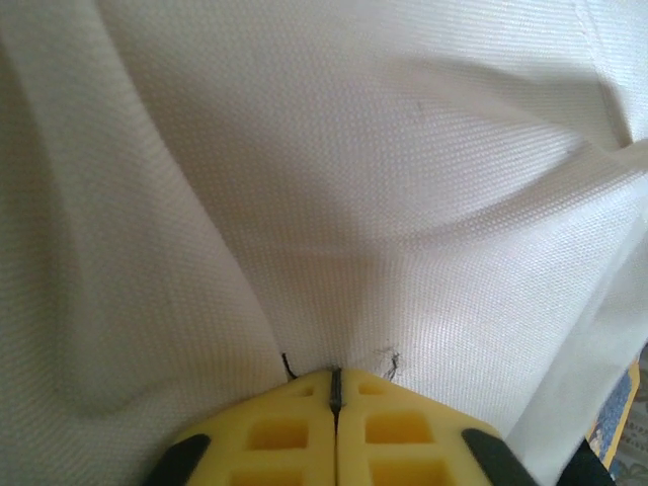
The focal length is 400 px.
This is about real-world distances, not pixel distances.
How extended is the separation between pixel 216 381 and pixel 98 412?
2.0 centimetres

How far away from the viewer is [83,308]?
6.4 cm

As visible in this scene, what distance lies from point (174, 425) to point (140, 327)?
20 millimetres

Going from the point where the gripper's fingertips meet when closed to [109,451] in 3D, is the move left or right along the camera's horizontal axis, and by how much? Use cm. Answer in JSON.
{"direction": "left", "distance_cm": 3.9}

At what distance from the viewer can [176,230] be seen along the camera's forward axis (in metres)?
0.065

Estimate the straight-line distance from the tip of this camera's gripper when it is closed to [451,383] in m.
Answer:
0.030

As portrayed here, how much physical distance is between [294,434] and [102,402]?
0.110 feet

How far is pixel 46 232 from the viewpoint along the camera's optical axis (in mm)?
60

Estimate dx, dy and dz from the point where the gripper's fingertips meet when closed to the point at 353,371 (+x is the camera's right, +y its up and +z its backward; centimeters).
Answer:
(0.4, 0.6, 0.5)

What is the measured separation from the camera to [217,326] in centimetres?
7.0

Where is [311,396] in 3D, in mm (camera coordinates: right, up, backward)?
(-3, -30, -76)

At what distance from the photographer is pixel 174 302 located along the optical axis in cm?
6.6

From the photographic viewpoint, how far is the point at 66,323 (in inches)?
2.54

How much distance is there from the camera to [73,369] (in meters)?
0.065

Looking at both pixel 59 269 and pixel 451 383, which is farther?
pixel 451 383

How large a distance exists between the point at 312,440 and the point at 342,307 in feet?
0.096

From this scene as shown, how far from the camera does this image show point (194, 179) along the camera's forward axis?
0.068m

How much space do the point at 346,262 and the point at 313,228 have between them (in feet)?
0.036

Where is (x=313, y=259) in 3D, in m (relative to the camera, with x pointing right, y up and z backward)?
(-0.003, -0.003, -0.080)

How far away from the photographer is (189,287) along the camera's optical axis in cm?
6.7

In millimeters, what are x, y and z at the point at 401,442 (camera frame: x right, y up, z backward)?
(13, -36, -71)
